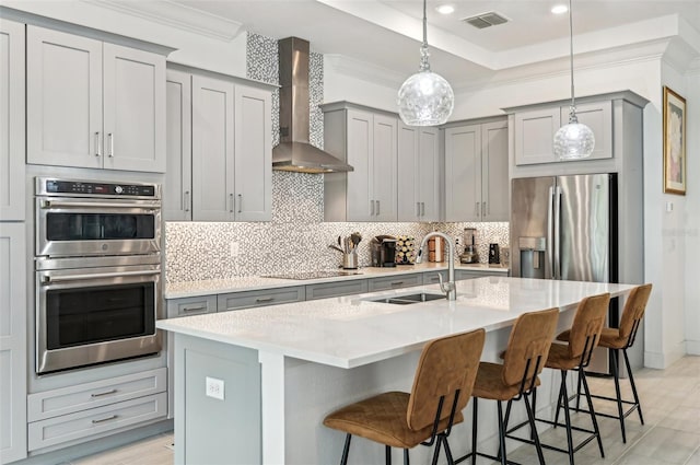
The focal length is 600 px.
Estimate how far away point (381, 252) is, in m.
6.266
